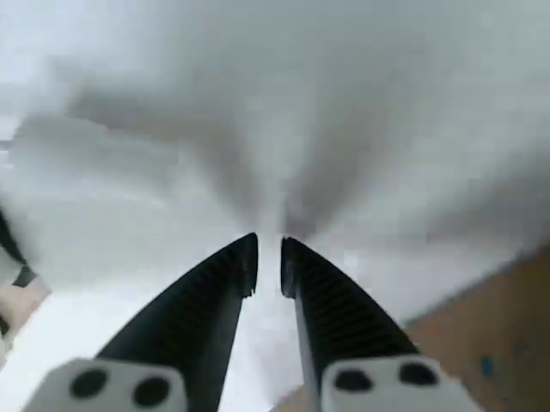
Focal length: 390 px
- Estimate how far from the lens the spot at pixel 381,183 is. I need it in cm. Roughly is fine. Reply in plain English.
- The spot at pixel 381,183 sits 13cm from the camera.
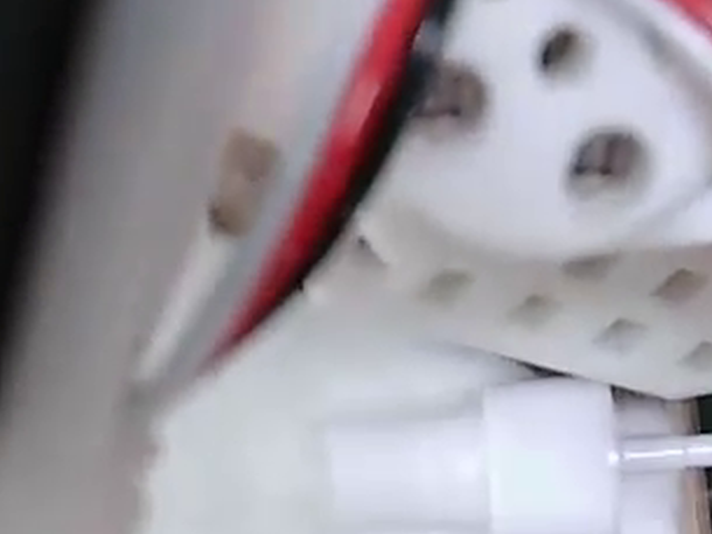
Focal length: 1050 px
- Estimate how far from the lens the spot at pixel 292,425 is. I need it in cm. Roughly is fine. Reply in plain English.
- The spot at pixel 292,425 sits 16cm from the camera.
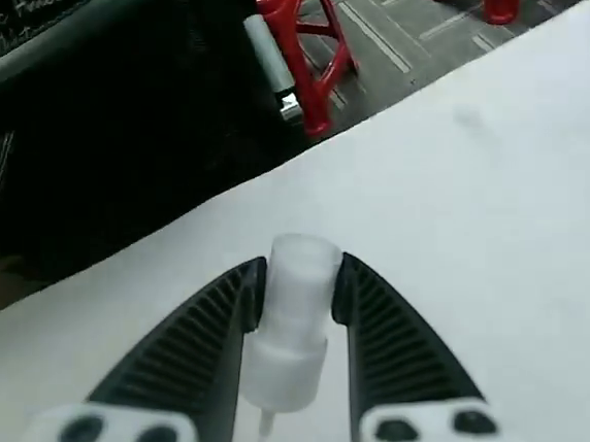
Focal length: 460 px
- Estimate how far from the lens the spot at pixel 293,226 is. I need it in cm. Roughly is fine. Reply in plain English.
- The spot at pixel 293,226 sits 45cm from the camera.
